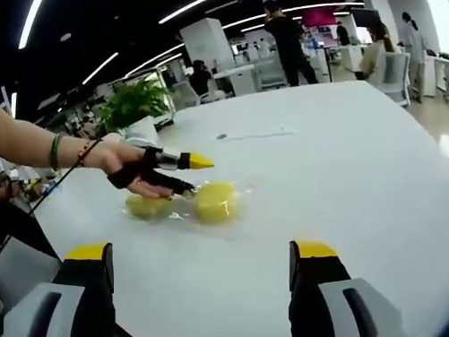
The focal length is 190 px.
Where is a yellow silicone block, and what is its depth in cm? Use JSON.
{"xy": [216, 200], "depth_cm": 32.2}
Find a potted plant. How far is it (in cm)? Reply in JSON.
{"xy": [137, 101], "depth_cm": 81.1}
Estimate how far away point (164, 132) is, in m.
1.003
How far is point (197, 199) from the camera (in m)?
0.347
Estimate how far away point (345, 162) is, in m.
0.309
